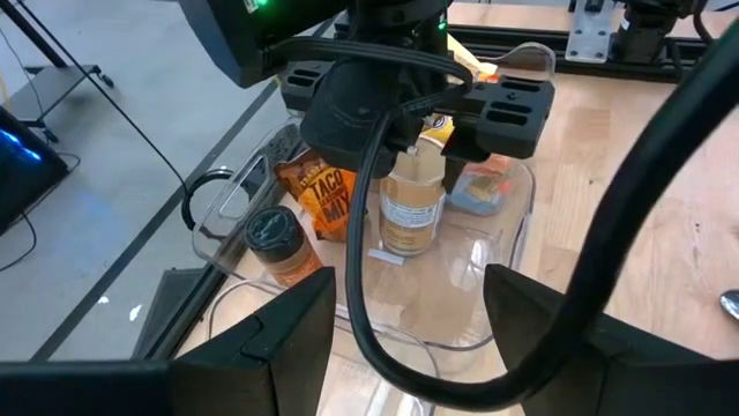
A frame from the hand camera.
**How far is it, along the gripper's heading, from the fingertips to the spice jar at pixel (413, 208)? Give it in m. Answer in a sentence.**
The gripper's remaining advance to be level with the spice jar at pixel (413, 208) is 0.191 metres.

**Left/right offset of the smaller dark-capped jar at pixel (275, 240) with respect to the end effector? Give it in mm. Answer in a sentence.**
I need to move sideways to line up with the smaller dark-capped jar at pixel (275, 240), and the move is 87 millimetres to the left.

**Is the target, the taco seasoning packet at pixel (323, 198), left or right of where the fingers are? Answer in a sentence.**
Relative to the gripper, the taco seasoning packet at pixel (323, 198) is on the left.

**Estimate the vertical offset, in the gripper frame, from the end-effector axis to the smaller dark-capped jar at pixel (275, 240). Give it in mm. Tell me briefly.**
It's 66 millimetres down in the gripper's frame.

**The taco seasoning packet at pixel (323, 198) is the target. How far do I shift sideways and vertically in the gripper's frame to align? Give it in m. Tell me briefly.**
Move 0.057 metres to the left and 0.055 metres down.

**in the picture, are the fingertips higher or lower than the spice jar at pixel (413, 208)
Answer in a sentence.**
The fingertips are lower in the picture.

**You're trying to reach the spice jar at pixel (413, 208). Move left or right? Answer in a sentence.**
The side of the gripper that the spice jar at pixel (413, 208) is on is the right.

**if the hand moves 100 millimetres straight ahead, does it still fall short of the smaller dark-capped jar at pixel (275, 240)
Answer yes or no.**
yes

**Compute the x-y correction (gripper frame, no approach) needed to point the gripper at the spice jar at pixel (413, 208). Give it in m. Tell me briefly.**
Go 0.023 metres to the right and 0.046 metres down.

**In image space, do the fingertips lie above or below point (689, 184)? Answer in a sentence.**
In the image, the fingertips are below point (689, 184).

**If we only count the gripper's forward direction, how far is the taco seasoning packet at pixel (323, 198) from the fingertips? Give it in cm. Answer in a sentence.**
Moving straight along its axis, the tool tip reaches the level of the taco seasoning packet at pixel (323, 198) after 24.4 centimetres.

